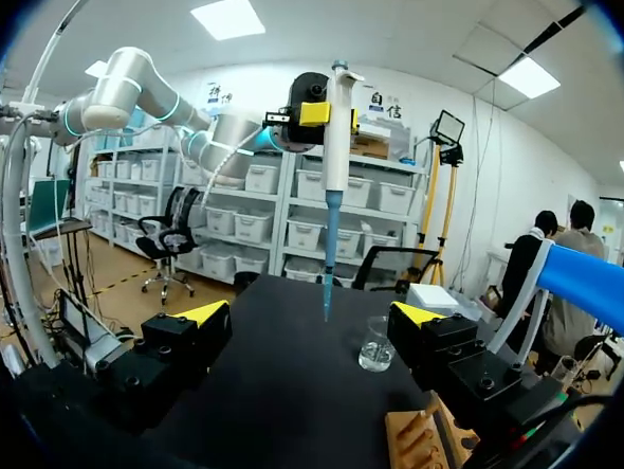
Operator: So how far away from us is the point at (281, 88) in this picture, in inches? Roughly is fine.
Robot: 84 in
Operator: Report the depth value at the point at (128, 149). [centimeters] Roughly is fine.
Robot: 193 cm
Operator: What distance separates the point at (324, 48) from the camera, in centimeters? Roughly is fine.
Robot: 177 cm
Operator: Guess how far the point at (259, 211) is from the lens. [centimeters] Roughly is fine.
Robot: 215 cm
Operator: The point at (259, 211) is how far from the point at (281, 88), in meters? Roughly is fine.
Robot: 1.44 m
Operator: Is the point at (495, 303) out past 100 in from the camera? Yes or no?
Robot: No
